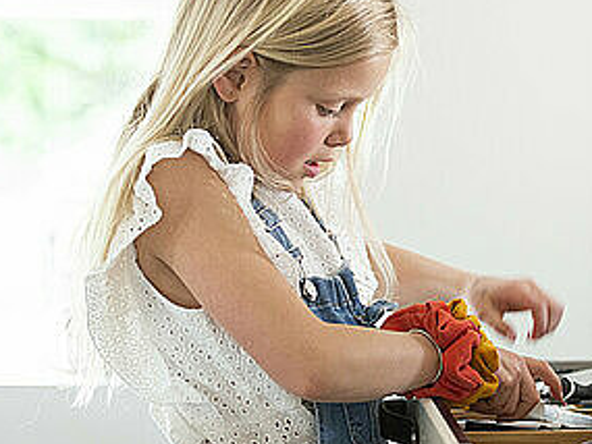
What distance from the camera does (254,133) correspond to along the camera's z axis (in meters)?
1.72

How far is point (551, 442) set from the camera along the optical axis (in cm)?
157

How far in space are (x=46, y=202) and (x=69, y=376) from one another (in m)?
0.61

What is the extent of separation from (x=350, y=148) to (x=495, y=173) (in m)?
1.05

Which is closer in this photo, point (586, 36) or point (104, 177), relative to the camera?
point (104, 177)

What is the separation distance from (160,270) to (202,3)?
11.0 inches

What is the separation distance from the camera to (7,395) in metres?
2.91

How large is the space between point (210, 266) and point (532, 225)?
1.37 m

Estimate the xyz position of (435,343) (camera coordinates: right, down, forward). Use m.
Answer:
(0.13, 0.12, 1.61)

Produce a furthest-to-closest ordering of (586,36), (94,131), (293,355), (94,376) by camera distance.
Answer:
(94,131) > (586,36) > (94,376) > (293,355)

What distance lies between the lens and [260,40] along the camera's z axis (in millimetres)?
1666

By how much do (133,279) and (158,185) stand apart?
0.12 meters

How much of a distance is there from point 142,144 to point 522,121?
1269 millimetres

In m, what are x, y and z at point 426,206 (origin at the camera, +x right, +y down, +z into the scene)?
(0.22, -0.03, 2.88)

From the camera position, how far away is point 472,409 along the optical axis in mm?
1662

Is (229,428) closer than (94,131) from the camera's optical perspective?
Yes

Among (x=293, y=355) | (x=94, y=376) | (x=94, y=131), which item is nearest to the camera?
(x=293, y=355)

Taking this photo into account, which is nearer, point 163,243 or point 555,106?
point 163,243

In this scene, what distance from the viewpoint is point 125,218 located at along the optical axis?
1678 mm

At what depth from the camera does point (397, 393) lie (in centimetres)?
160

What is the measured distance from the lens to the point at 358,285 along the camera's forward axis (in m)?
1.81

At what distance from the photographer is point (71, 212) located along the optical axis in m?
3.41

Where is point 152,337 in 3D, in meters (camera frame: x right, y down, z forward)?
(-0.15, 0.12, 1.73)
